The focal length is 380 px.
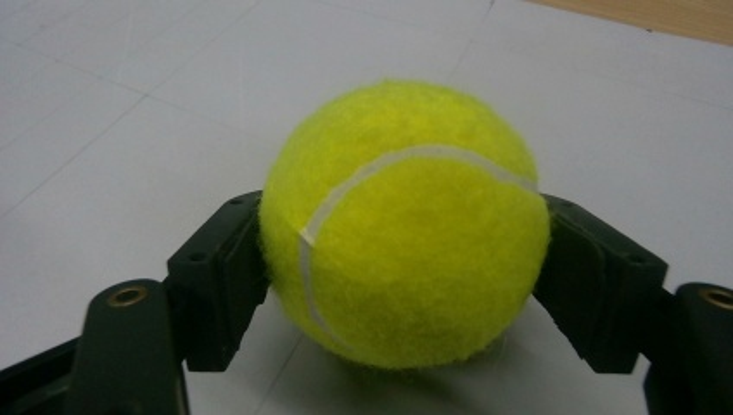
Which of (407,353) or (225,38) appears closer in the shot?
(407,353)

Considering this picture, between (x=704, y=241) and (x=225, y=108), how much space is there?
18.9 cm

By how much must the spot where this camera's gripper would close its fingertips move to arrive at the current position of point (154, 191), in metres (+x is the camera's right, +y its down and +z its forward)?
(-0.088, -0.015, 0.028)

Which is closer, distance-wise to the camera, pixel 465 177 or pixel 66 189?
pixel 465 177

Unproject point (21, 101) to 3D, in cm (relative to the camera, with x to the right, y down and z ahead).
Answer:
(-15.5, -4.9, 16.9)

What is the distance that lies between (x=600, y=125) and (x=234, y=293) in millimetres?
158

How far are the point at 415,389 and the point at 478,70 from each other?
5.59 inches

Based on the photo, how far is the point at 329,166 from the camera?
0.210ft

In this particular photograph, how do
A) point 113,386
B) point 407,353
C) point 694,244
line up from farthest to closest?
point 694,244 > point 407,353 > point 113,386

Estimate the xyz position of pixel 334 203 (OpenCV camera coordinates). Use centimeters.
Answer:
(-0.5, -0.1, 6.3)

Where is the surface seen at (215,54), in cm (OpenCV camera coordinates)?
(-7.4, -7.7, 18.5)

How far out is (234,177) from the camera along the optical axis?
143 millimetres

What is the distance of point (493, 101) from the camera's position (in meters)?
0.164

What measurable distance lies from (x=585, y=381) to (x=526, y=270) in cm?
5.7

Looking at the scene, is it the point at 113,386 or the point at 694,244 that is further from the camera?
the point at 694,244

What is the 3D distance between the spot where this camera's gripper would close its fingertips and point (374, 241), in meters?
0.051

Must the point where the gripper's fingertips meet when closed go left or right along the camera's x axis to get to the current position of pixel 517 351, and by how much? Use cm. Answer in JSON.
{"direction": "right", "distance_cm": 3.5}

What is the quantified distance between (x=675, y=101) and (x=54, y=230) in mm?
255

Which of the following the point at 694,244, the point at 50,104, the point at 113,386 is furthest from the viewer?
the point at 50,104

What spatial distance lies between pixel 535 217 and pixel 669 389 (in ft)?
0.112

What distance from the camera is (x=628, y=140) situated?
0.151m

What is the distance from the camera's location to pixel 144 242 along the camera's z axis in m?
0.129

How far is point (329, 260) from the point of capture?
0.210 feet

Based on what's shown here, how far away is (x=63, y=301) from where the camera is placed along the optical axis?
0.386ft

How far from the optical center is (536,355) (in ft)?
0.354

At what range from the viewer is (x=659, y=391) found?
6.2 centimetres

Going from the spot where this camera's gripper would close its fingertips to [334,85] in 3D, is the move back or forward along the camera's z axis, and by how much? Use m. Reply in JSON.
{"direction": "forward", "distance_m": 0.059}
